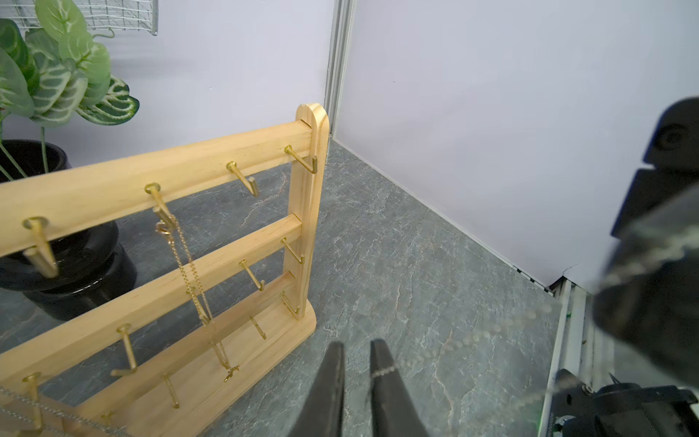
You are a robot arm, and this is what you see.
What's the z-distance of pixel <325, 102> from the camera?
roughly 75.5cm
Calculate the distance from pixel <325, 102> to pixel <578, 315>.
roughly 77.5cm
Which is closer to the camera if you compare pixel <151, 48> and pixel <421, 43>?
pixel <151, 48>
farther from camera: pixel <377, 54> than pixel <578, 315>?
yes
